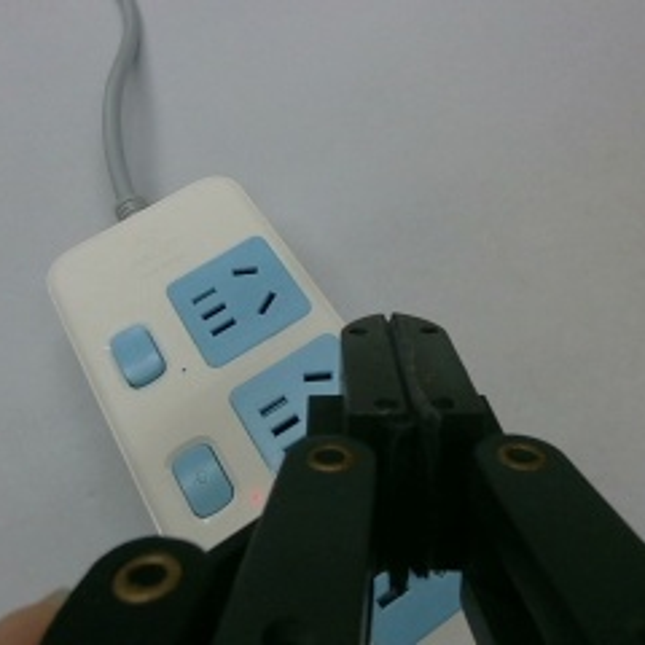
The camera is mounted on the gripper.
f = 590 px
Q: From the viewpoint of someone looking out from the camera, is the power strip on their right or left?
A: Left
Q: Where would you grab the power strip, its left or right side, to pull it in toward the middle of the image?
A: Right
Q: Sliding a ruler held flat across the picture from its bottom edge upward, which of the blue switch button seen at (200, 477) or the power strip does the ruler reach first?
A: The blue switch button
